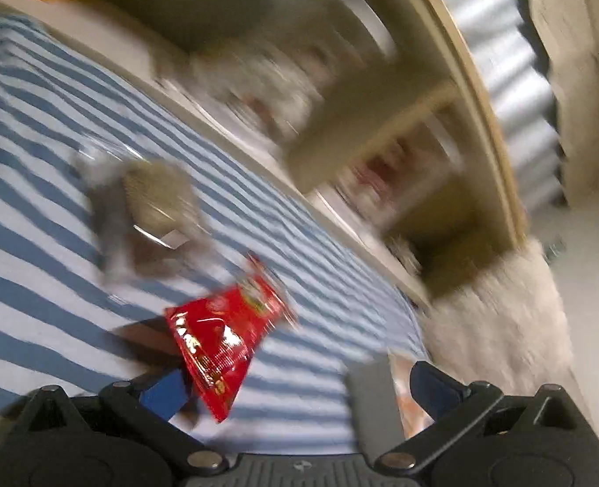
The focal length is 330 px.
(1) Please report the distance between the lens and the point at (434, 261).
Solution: 1.00m
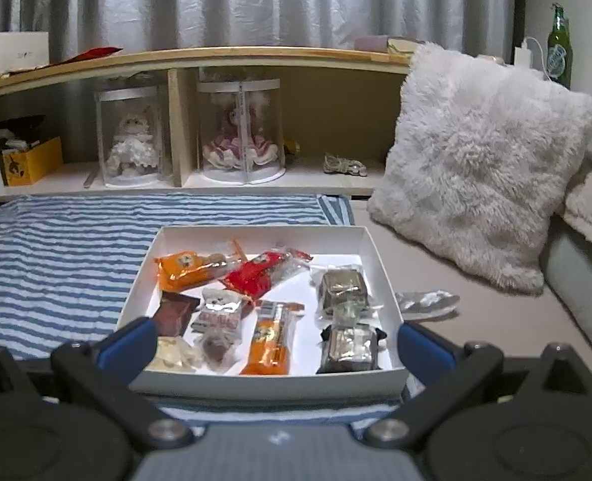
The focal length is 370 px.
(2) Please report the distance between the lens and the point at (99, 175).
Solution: 0.83m
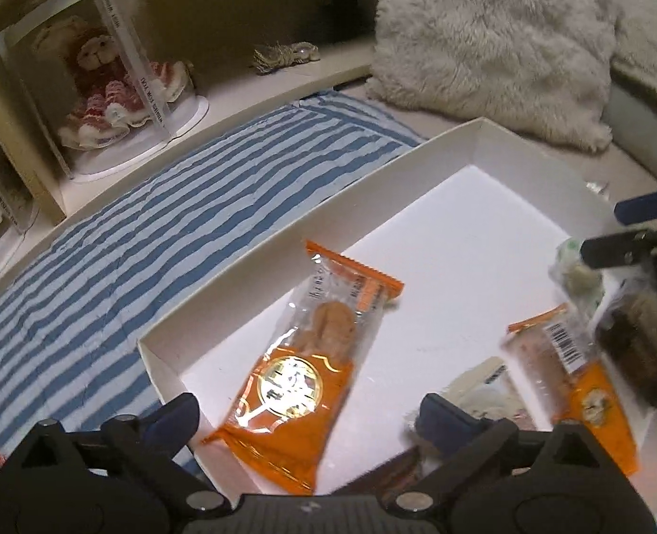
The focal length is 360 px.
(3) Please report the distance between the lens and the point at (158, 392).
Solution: 0.14m
